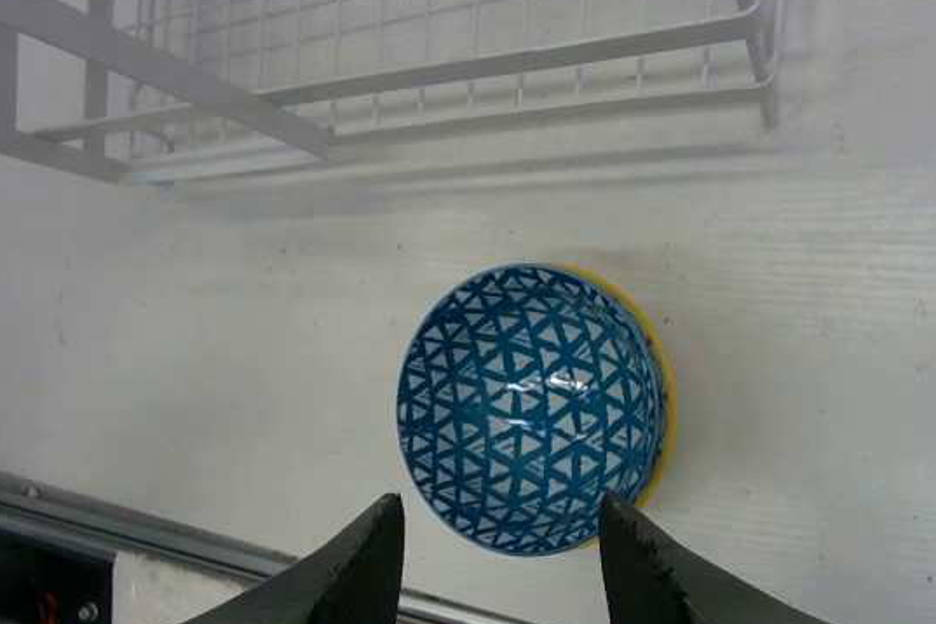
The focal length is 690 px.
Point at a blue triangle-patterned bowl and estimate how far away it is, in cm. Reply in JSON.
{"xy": [535, 391], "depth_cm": 32.1}
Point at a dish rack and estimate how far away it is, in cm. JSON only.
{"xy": [241, 54], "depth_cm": 43.0}
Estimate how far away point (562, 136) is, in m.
0.338
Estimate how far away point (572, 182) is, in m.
0.336
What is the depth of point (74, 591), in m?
0.497
